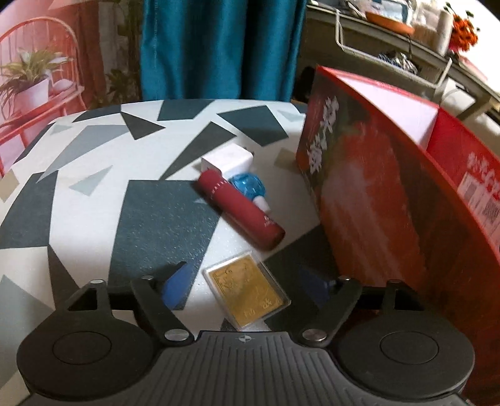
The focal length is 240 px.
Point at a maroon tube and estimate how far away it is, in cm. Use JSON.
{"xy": [259, 227], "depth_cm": 19.1}
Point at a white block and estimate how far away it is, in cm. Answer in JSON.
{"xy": [231, 160], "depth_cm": 24.4}
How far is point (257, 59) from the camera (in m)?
0.421
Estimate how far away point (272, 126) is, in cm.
36.2
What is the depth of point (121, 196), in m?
0.222
